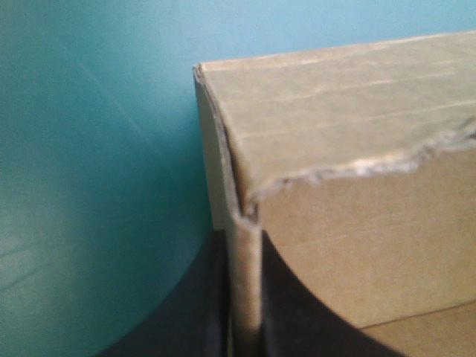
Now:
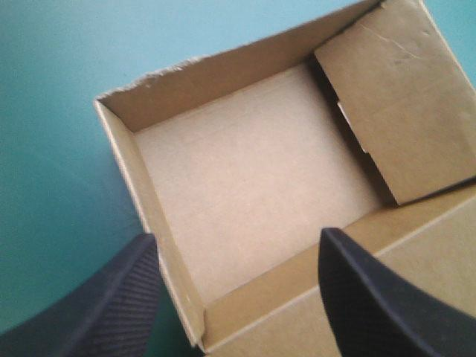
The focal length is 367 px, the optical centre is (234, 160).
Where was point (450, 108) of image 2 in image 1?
out of view
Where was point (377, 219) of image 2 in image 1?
out of view
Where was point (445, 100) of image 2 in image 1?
out of view
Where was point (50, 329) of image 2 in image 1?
on the gripper
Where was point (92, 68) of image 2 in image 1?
out of view
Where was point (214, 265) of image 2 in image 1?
hidden
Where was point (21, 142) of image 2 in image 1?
[35, 36]
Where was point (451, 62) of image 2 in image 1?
out of view
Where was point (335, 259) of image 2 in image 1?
on the gripper
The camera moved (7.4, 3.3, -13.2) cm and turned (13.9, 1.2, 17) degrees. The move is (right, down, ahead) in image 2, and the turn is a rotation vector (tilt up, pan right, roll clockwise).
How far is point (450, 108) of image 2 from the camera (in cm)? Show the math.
In image 1: out of view, so can't triangulate
Estimated depth ≈ 30.9 cm
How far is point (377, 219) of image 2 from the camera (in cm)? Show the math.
In image 1: out of view, so can't triangulate
Estimated depth ≈ 34.1 cm
